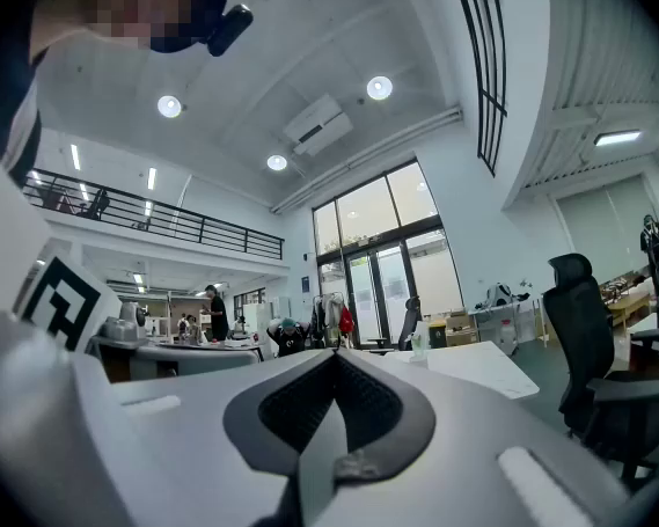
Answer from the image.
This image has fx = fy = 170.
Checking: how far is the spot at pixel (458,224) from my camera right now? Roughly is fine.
Looks like 286 cm.
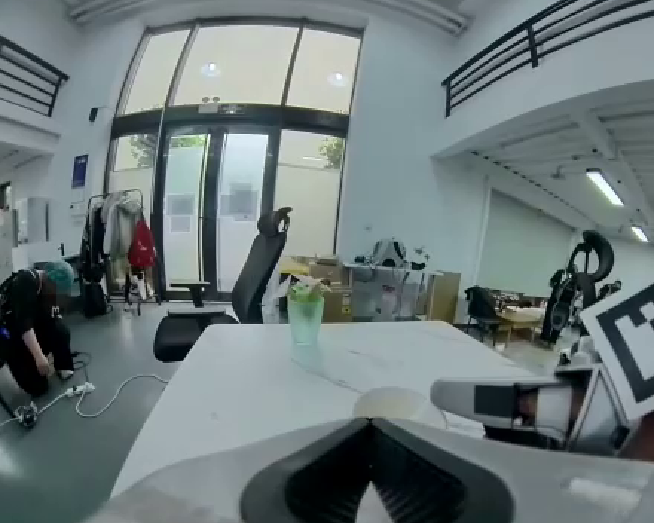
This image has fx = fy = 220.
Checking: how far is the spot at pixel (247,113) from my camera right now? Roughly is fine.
Looks like 286 cm.
